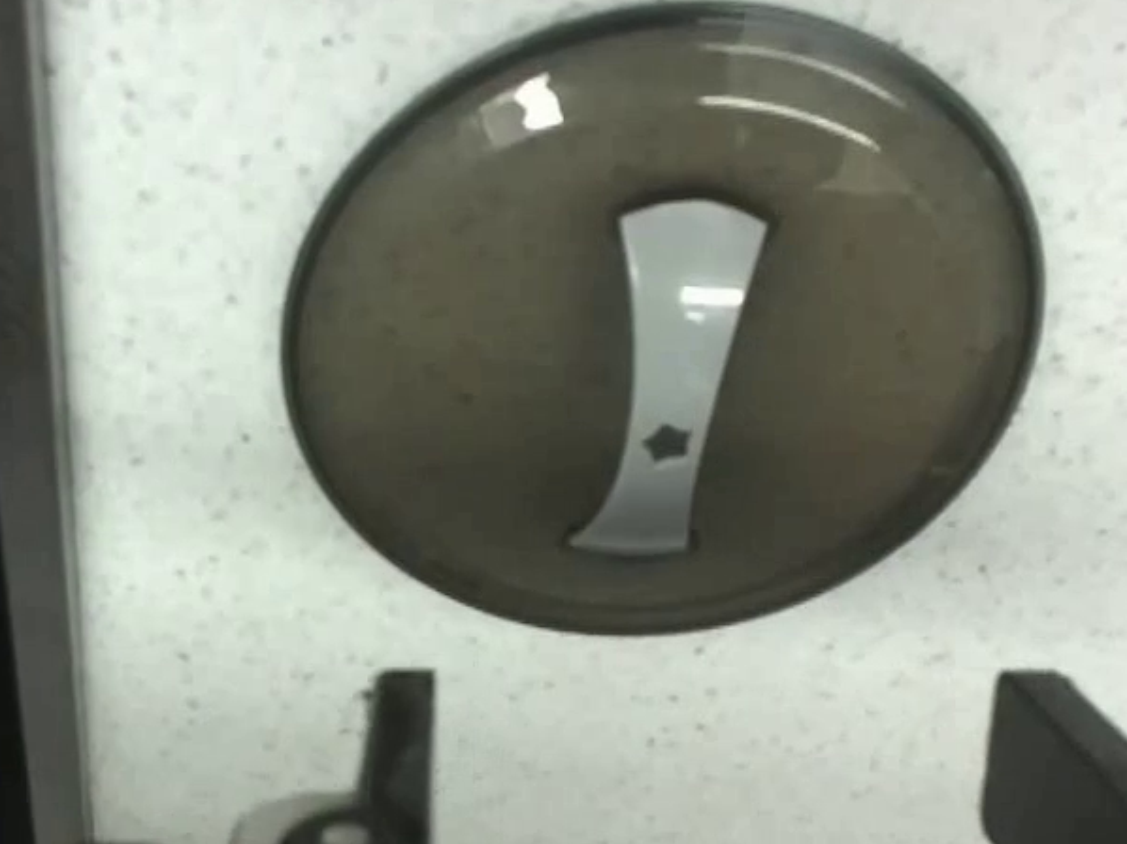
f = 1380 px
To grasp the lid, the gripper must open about 4.2 in.
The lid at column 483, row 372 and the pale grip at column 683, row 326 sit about 1.2 in from each other.
